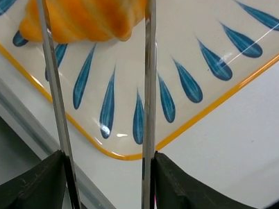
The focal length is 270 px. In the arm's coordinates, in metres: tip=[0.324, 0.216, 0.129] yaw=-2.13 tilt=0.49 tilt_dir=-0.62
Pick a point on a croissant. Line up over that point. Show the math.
Croissant: pixel (92, 0)
Where the gripper would land: (109, 99)
Gap right in the image ≈ -0.011 m
Gap up in the image ≈ 0.083 m
Image right, in the arm's axes = (cos(yaw), sin(yaw)) = (cos(-2.13), sin(-2.13)) = (-0.531, -0.848)
Image up, in the arm's axes = (-sin(yaw), cos(yaw)) = (0.848, -0.531)
Move = gap right × image right + gap up × image up = -0.011 × (-0.531, -0.848) + 0.083 × (0.848, -0.531) = (0.076, -0.035) m
New position = tip + move = (0.324, 0.216) + (0.076, -0.035) = (0.400, 0.181) m
Distance to move = √(0.076² + (-0.035)²) = 0.084 m
Lined up already (within 0.02 m)? 0.084 ≥ 0.02, so no
